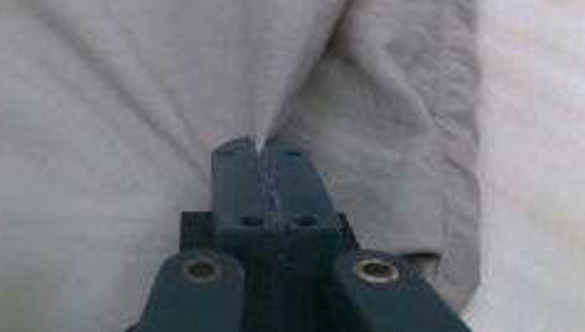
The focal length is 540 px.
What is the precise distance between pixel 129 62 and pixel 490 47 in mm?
79

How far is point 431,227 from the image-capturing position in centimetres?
9.7

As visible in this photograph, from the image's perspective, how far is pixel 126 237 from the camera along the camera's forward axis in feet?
0.31

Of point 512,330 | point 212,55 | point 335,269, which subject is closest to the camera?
point 335,269

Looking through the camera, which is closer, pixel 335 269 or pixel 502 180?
pixel 335 269

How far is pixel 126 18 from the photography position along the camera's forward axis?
125 millimetres

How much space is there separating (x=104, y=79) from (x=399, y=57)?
0.211ft

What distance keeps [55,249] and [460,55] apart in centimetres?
9.0

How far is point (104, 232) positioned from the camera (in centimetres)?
9.4

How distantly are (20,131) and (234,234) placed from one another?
60 millimetres

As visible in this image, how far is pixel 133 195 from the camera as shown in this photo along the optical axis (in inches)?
3.87

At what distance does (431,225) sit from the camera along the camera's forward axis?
0.10 meters

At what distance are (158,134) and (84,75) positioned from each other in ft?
0.08

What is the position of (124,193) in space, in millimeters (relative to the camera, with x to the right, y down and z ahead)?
(-32, 5, 99)

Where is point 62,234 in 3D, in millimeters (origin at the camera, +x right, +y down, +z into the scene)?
(-42, 13, 92)

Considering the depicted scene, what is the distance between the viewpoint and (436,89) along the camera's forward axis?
0.11 meters

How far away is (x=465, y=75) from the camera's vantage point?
0.12 m

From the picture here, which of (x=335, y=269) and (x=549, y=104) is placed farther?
(x=549, y=104)

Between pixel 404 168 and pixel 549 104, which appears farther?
pixel 549 104

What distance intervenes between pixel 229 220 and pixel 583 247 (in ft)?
0.27

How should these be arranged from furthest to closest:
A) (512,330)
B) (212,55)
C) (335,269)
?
1. (212,55)
2. (512,330)
3. (335,269)

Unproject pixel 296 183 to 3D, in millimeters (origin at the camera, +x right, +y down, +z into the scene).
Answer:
(0, 3, 88)

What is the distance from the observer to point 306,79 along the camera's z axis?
0.12 m
